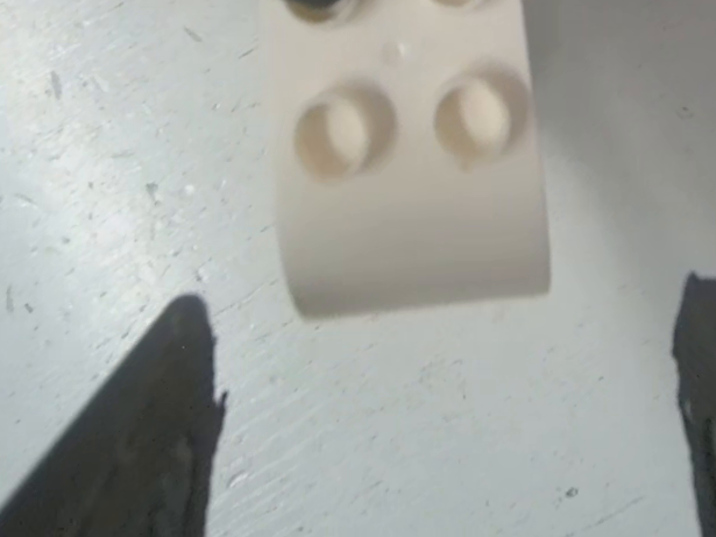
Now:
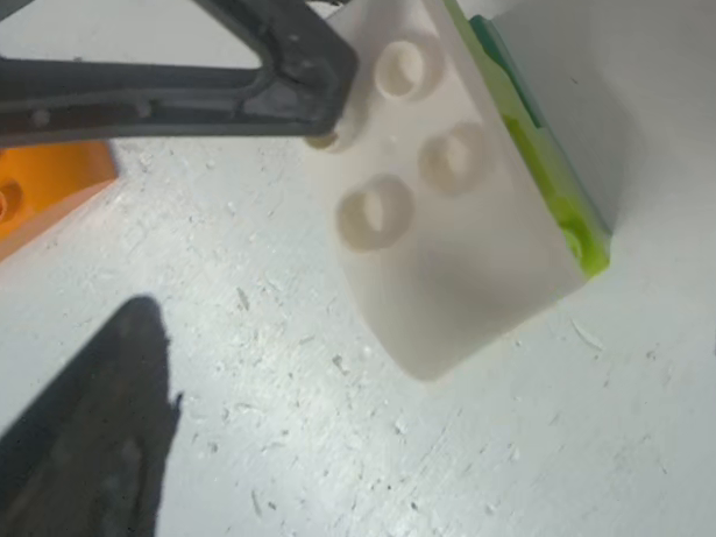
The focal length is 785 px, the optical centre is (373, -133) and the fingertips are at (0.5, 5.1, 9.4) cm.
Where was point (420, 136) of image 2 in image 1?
[444, 65]
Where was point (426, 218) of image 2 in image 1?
[408, 162]
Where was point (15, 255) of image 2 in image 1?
out of view
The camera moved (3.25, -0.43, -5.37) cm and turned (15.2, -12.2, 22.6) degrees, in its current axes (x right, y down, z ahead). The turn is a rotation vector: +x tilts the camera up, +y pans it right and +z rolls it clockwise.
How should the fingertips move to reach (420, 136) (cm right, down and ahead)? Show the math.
Match in image 1: (444, 65)
Lens distortion: small
With the camera's turn undone = (444, 65) rotated by (-15.2, 12.2, -22.6) degrees = (762, 234)
Parallax in x = 762 - 420 = 342 px
Pixels from centre = 762 - 373 = 389 px
Depth = (focal length * move right - pixels from centre * move ahead) / parallax = (785 * 3.25 - 389 * (-5.37)) / 342 = (2551.25 - (-2088.93)) / 342 = 4640.18 / 342 = 13.6 cm
Right of the camera: about 0.8 cm
Down from the camera: about 4.3 cm
Offset = (right, down, depth) - fingertips = (0.8, 4.3, 13.6) - (0.5, 5.1, 9.4) = (0.3, -0.8, 4.2) cm
Would the fingertips close on that exact spot? no
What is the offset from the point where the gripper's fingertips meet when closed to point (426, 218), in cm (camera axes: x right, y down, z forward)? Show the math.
Match in image 1: (408, 162)
Lens distortion: small
With the camera's turn undone = (408, 162) rotated by (-15.2, 12.2, -22.6) degrees = (778, 369)
Parallax in x = 778 - 426 = 352 px
Pixels from centre = 778 - 373 = 405 px
Depth = (focal length * move right - pixels from centre * move ahead) / parallax = (785 * 3.25 - 405 * (-5.37)) / 352 = (2551.25 - (-2174.85)) / 352 = 4726.1 / 352 = 13.4 cm
Right of the camera: about 0.9 cm
Down from the camera: about 5.6 cm
Offset = (right, down, depth) - fingertips = (0.9, 5.6, 13.4) - (0.5, 5.1, 9.4) = (0.4, 0.5, 4.0) cm
Would the fingertips close on that exact spot? no
